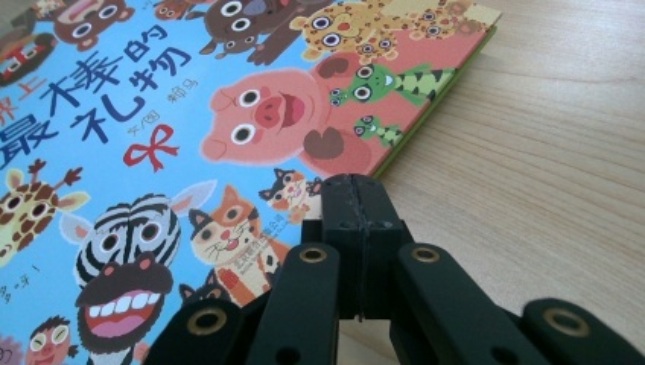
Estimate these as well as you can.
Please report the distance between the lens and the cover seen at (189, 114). 18.3 centimeters
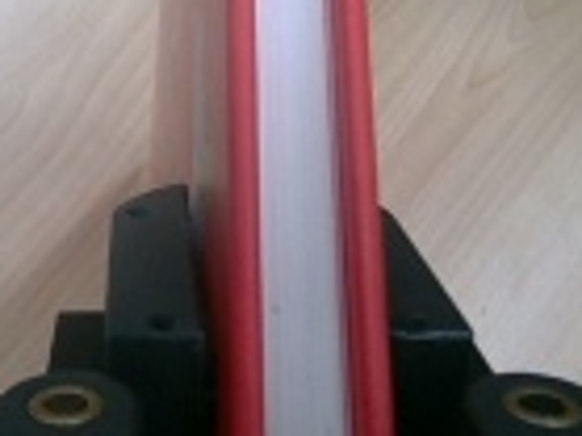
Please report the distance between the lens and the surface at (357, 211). 8.0 centimeters
